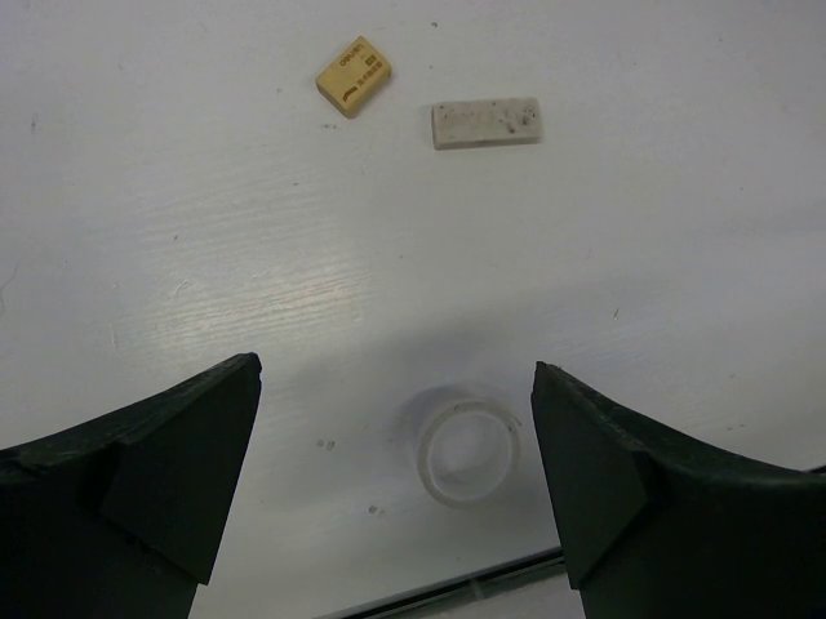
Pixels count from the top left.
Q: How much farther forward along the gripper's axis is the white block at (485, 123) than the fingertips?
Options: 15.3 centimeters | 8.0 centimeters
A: 15.3 centimeters
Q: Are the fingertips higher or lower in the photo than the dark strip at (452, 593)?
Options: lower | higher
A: higher
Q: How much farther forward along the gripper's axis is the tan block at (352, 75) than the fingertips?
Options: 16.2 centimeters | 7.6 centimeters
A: 16.2 centimeters
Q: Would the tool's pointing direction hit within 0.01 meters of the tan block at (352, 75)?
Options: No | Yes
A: No
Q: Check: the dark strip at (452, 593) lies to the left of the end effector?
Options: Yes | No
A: No
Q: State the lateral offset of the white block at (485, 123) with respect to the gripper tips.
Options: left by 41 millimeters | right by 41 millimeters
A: right by 41 millimeters
